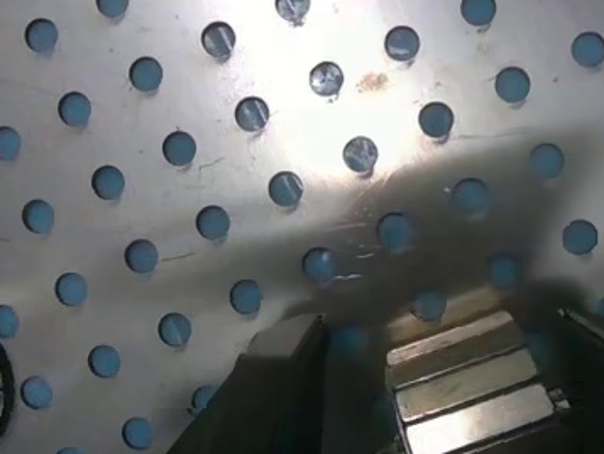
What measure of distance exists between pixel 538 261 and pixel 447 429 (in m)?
0.04

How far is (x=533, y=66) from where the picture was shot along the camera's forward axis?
0.376 feet

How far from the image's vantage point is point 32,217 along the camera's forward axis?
13.0 cm

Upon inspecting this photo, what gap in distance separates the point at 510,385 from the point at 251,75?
7.1 centimetres

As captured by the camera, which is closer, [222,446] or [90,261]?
[222,446]

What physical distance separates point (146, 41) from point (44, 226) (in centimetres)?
3.9

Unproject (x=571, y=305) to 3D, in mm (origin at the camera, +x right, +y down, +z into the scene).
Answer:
(47, 14, 111)

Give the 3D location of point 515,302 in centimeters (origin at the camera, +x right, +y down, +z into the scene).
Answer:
(3.8, 1.3, 11.4)

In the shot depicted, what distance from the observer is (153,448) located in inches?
4.93

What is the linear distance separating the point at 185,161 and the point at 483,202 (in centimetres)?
5.5

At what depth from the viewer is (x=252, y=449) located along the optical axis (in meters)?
0.07

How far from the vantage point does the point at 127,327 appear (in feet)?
0.41

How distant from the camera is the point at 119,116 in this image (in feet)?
0.41

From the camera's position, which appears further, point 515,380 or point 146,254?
point 146,254

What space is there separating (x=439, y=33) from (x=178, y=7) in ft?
0.15

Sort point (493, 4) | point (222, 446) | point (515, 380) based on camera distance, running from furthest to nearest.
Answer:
point (493, 4) → point (515, 380) → point (222, 446)

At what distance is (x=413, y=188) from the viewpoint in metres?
0.12

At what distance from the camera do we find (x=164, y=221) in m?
0.12

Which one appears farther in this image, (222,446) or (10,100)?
(10,100)

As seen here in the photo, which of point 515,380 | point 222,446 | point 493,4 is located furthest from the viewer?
point 493,4

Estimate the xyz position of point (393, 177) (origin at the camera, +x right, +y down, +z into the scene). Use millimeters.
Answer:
(16, -9, 118)

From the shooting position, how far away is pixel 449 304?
0.379 ft

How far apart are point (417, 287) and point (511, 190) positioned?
24 millimetres
